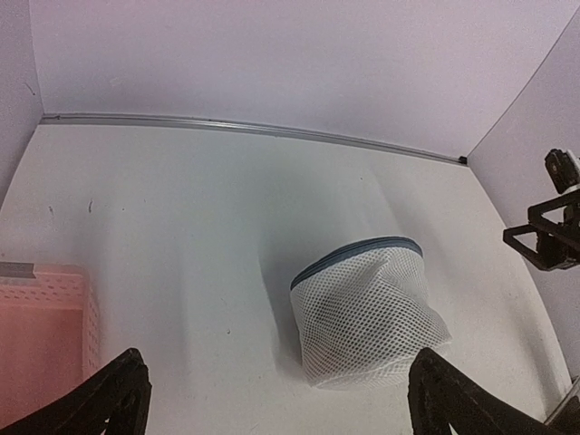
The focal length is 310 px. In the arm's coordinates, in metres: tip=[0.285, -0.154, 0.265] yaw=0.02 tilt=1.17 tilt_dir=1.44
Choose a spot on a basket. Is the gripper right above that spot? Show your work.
Basket: at (49, 314)
Where the gripper would land: (204, 409)
Offset right in the image ≈ -0.200 m
Offset up in the image ≈ 0.070 m
Image right, in the arm's axes = (cos(yaw), sin(yaw)) = (cos(0.02), sin(0.02)) = (1.000, 0.020)
Image up, in the arm's axes = (-sin(yaw), cos(yaw)) = (-0.020, 1.000)
Move = offset right · image right + offset up · image up = -0.200 · (1.000, 0.020) + 0.070 · (-0.020, 1.000) = (-0.201, 0.066) m
Target = tip + move = (0.285, -0.154) + (-0.201, 0.066) = (0.084, -0.088) m
Length of the move = √((-0.201)² + 0.066²) = 0.212 m
Lined up (within 0.02 m)? 0.212 ≥ 0.02, so no
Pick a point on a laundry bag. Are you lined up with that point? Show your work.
Laundry bag: at (365, 319)
Where the gripper would land: (204, 409)
Offset right in the image ≈ 0.124 m
Offset up in the image ≈ 0.077 m
Image right, in the arm's axes = (cos(yaw), sin(yaw)) = (cos(0.02), sin(0.02)) = (1.000, 0.020)
Image up, in the arm's axes = (-sin(yaw), cos(yaw)) = (-0.020, 1.000)
Move = offset right · image right + offset up · image up = 0.124 · (1.000, 0.020) + 0.077 · (-0.020, 1.000) = (0.122, 0.079) m
Target = tip + move = (0.285, -0.154) + (0.122, 0.079) = (0.407, -0.075) m
Length of the move = √(0.122² + 0.079²) = 0.145 m
Lined up (within 0.02 m)? 0.145 ≥ 0.02, so no
